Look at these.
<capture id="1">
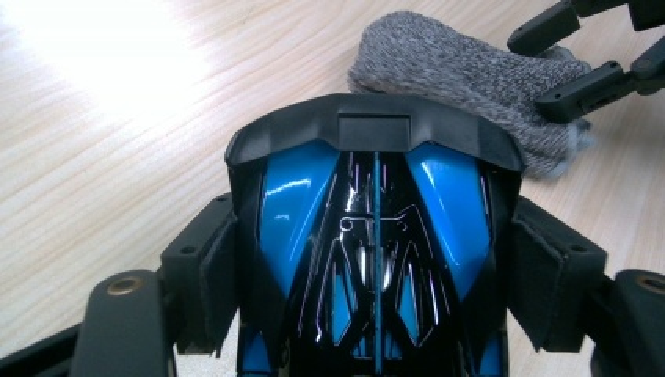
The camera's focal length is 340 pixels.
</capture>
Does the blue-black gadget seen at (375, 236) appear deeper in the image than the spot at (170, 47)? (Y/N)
N.
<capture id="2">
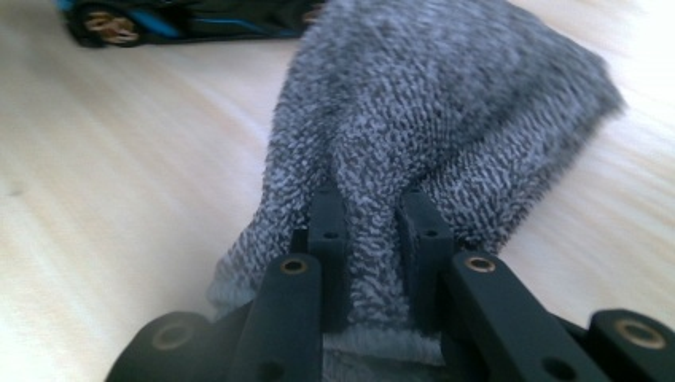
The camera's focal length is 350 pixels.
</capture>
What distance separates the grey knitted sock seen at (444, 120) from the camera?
About 86 millimeters from the camera.
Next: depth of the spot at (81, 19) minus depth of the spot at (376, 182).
The spot at (81, 19) is 56 millimeters farther back.
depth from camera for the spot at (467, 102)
Approximately 86 millimeters.
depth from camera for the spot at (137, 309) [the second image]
Looks like 116 millimeters.
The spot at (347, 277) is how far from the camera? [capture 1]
Roughly 75 millimeters.
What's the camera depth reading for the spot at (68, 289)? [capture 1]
The camera is 148 millimeters from the spot at (68, 289).
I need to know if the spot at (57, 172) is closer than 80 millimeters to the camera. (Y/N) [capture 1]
N.
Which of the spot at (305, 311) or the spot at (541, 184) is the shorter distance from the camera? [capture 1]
The spot at (305, 311), by the look of it.
